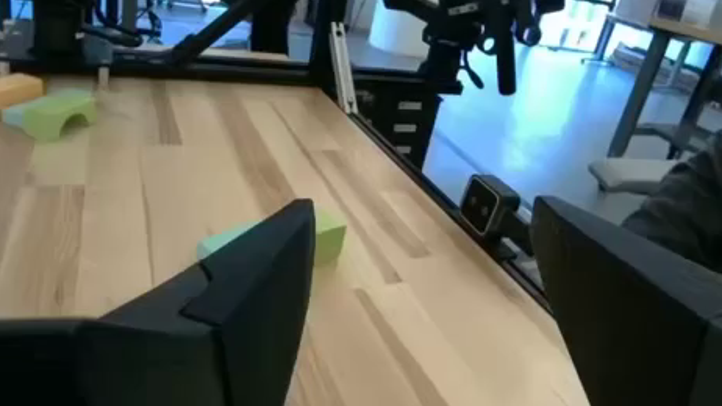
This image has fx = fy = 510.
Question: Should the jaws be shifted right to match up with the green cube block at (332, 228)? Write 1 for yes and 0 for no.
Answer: 0

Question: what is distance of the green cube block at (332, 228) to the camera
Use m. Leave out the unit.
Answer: 0.390

